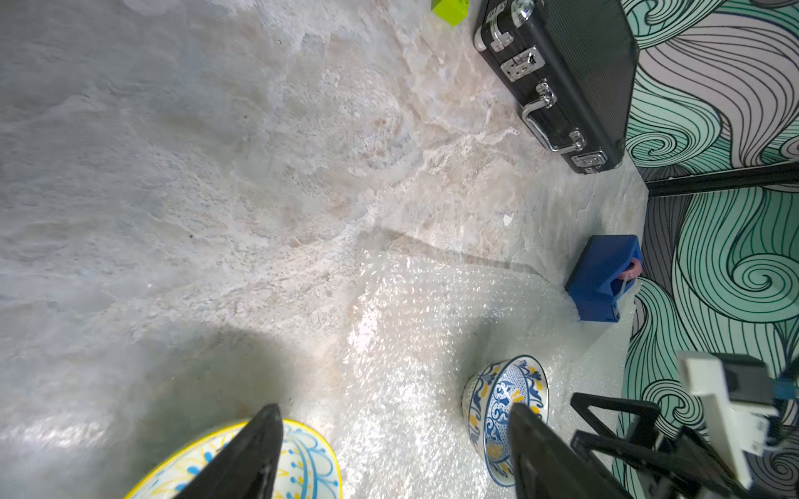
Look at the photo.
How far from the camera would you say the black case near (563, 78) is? 316mm
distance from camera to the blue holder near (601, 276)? 446mm
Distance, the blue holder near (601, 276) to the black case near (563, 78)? 292mm
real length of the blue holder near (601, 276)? 158mm
